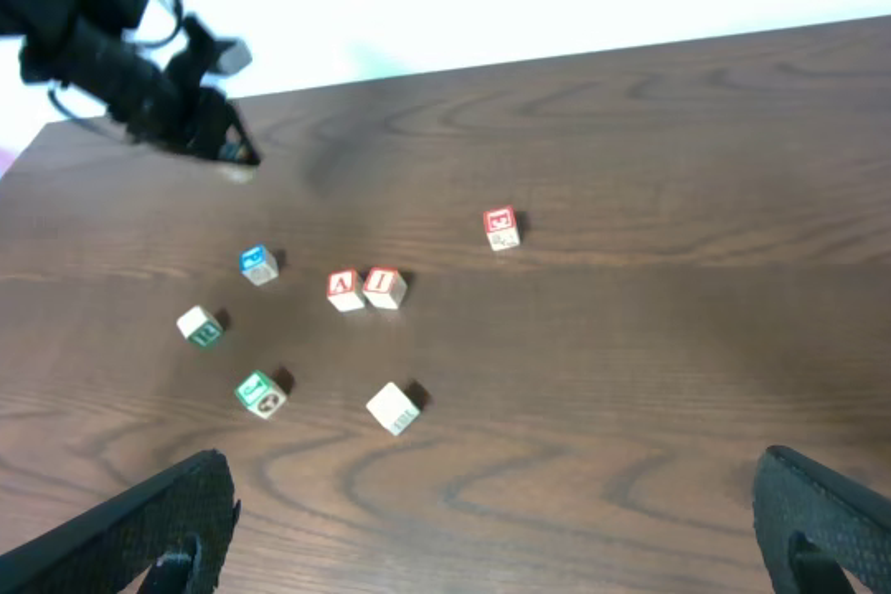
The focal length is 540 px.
Prompt: The block at column 393, row 410 within 16 cm of the fingers' ends?
(1) Yes (2) No
Response: 2

